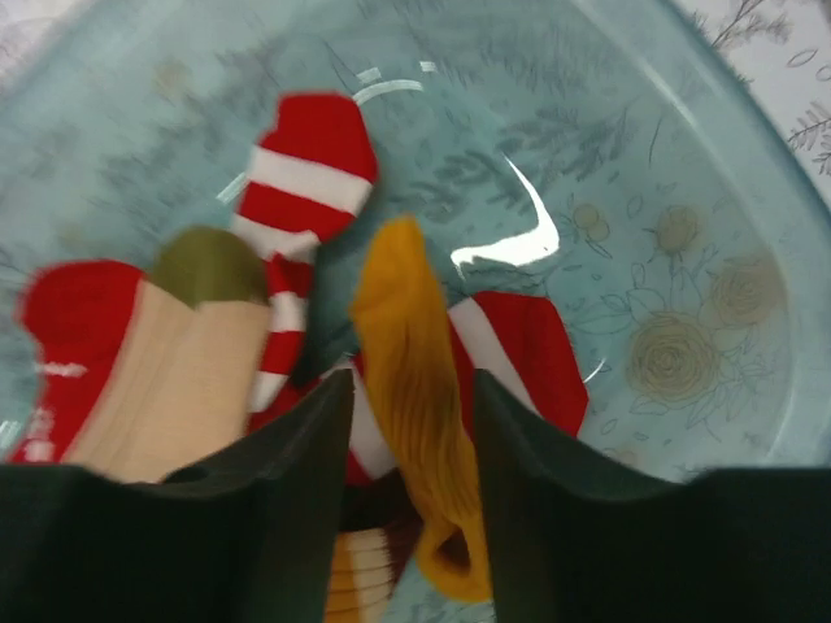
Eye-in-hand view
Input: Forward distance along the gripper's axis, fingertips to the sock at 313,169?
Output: 91 millimeters
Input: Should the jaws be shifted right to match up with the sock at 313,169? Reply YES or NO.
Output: NO
